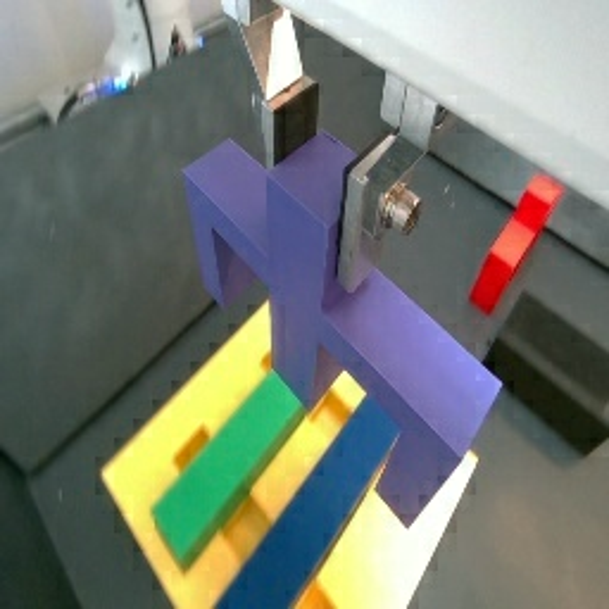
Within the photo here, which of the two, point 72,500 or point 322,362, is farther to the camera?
point 72,500

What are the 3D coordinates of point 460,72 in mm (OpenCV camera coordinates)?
(29, -32, 66)

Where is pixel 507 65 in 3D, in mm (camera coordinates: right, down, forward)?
(34, -30, 60)

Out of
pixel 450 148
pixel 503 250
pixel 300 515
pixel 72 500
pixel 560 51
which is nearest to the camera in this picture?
pixel 560 51

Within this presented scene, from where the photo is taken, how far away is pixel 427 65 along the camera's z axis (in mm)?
71

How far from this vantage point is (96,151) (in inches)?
15.17

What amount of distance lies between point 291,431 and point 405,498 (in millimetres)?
165

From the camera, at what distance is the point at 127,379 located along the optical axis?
404mm

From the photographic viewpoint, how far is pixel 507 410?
1.332 ft

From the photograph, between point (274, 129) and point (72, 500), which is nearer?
point (274, 129)

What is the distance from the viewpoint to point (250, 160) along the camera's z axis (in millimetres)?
199

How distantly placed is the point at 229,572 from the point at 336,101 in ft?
1.629

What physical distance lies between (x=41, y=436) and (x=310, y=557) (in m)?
0.281

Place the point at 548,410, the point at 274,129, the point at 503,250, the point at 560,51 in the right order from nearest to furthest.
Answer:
the point at 560,51
the point at 274,129
the point at 548,410
the point at 503,250

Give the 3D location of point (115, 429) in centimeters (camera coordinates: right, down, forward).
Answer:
(-18.9, 9.5, 38.5)

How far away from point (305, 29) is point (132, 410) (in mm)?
450

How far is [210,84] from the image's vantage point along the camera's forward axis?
0.456 meters

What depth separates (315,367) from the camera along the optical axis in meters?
0.180

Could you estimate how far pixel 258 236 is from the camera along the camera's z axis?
0.573 feet

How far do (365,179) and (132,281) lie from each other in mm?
355

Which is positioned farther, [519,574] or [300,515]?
[519,574]

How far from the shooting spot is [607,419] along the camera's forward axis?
14.09 inches

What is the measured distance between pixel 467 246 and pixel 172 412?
1.397ft
